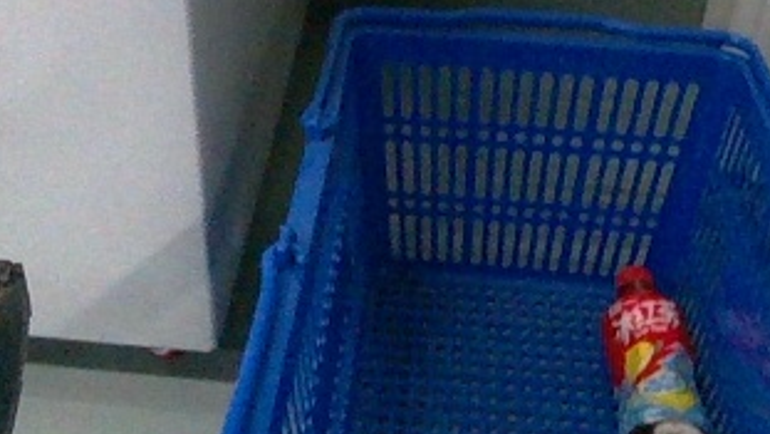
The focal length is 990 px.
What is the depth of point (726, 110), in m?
0.723
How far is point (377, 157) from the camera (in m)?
0.800
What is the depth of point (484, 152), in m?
0.805
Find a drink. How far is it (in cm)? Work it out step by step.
Position in the image: (659, 400)
Endpoints: (617, 414), (699, 397)
Span in the image = sqrt((699 - 617)^2 + (414 - 397)^2) = 84 px
Real span ≈ 5.8 cm
Distance from the camera = focal length * real span / span in the image = 990 * 5.8 / 84 = 68.4 cm
